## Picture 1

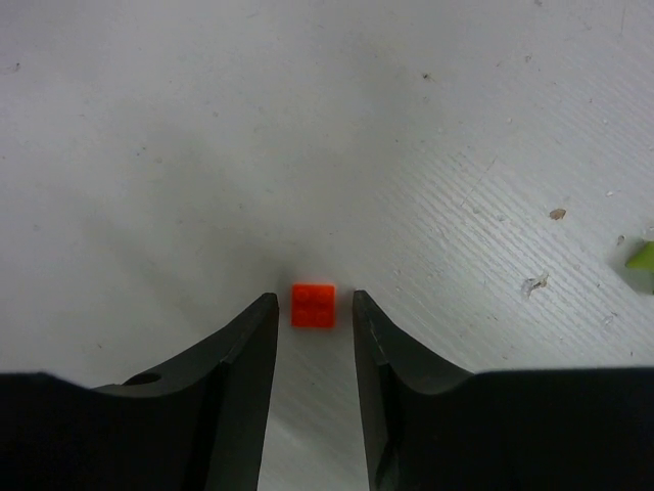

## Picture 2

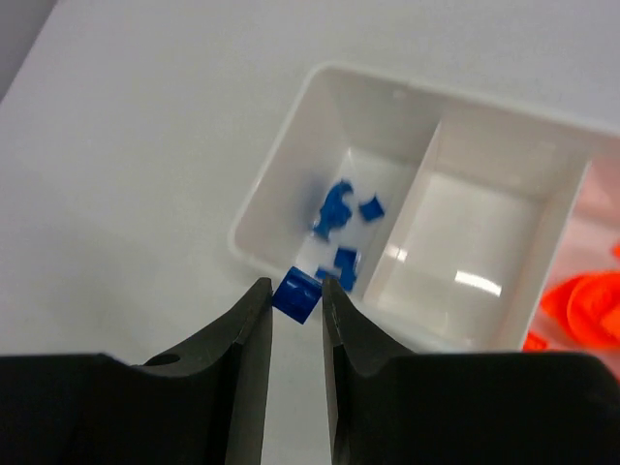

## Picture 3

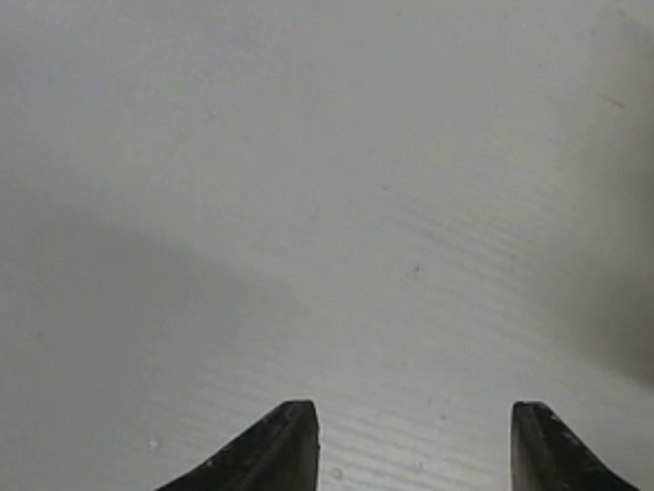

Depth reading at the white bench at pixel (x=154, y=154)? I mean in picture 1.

Approximately 6.2 inches

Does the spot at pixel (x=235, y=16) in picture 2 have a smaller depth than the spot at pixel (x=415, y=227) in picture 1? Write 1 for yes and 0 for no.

0

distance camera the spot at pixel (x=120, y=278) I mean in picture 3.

Approximately 9.6 inches

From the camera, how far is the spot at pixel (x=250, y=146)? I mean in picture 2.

Approximately 14.2 inches

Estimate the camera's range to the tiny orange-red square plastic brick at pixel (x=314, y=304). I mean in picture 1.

Approximately 6.0 inches

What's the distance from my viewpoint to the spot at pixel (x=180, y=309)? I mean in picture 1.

Approximately 6.2 inches

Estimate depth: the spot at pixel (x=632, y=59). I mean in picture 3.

Approximately 13.3 inches

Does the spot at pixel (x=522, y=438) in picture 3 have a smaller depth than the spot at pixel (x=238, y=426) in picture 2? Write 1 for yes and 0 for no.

0

